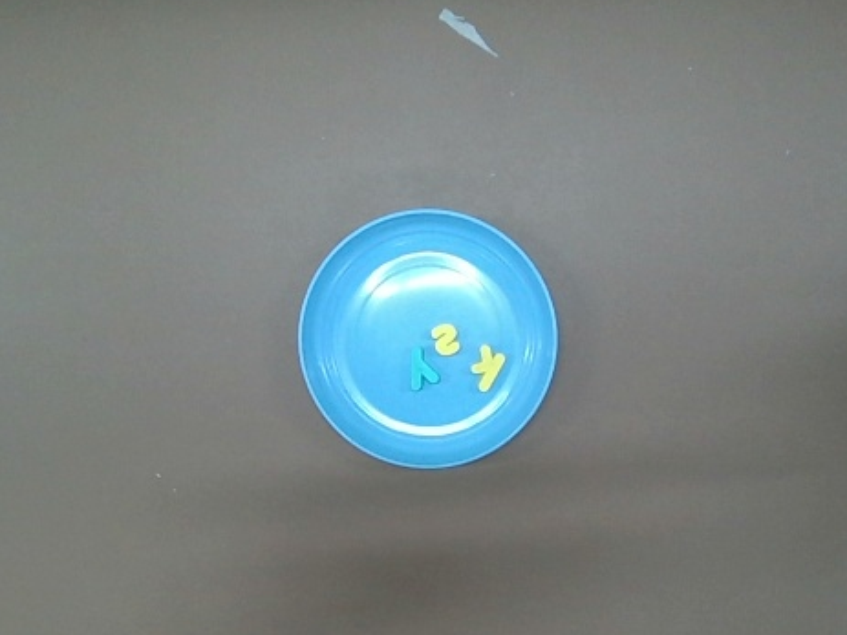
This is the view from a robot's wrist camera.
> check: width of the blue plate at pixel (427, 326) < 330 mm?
Yes
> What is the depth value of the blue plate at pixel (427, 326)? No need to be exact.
56 cm from the camera.
